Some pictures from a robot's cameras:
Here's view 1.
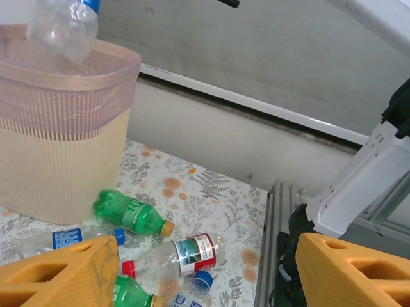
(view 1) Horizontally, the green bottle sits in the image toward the left.
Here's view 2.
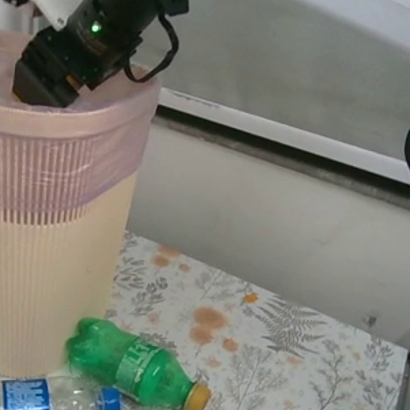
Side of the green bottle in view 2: left.
